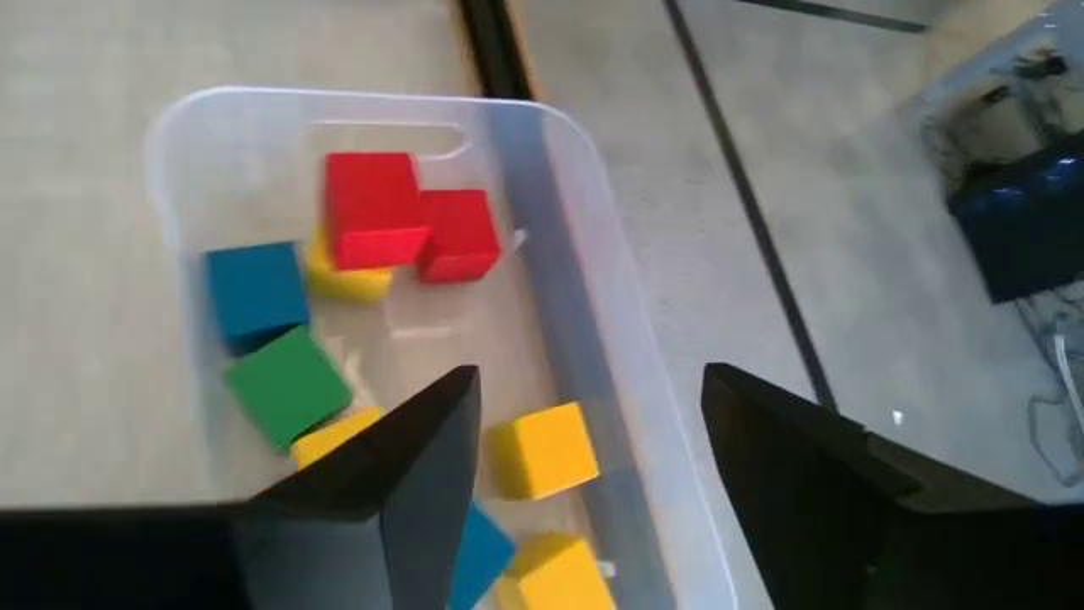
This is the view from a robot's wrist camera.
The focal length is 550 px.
Operator: Give your best guess for how wide the yellow block at (539, 446) is.
Robot: ~3.9 cm
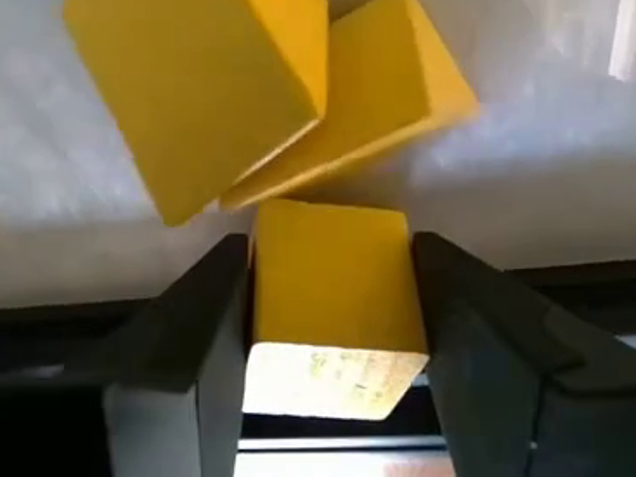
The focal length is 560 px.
Operator: Give your best guess for how wide the small yellow cube block at (338, 358) is.
Robot: ~2.7 cm
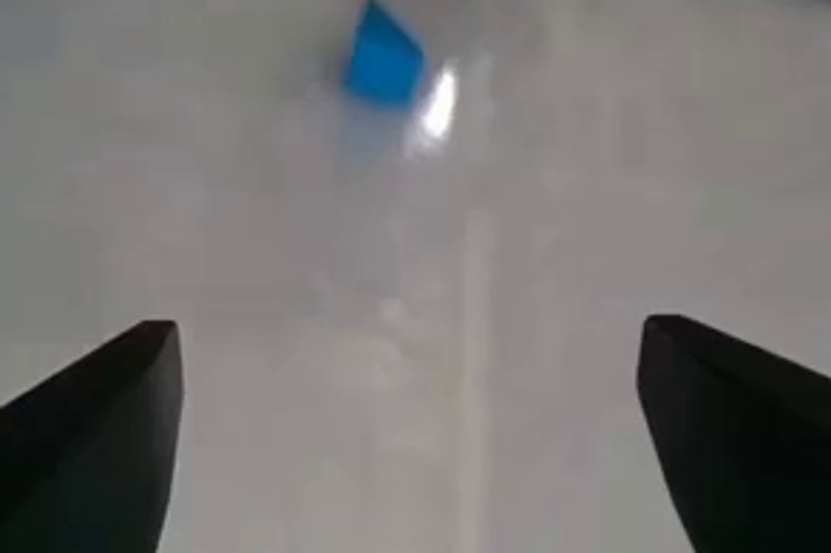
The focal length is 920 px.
Operator: Give your best guess for how wide the blue block at (381, 75) is.
Robot: ~3.0 cm
